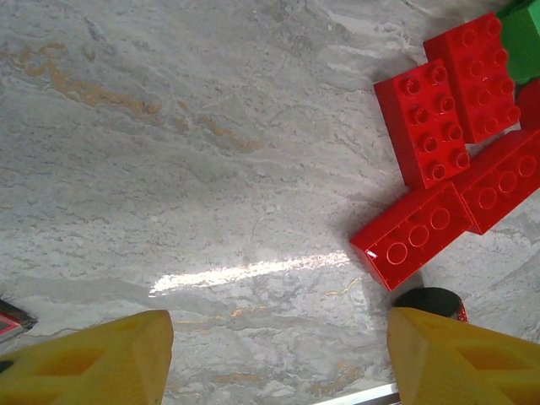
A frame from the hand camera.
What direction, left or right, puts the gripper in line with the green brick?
The answer is right.
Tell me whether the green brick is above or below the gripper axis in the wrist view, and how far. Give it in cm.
Target offset 8.6 centimeters up.
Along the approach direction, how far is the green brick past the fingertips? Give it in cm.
Approximately 13.0 centimeters.
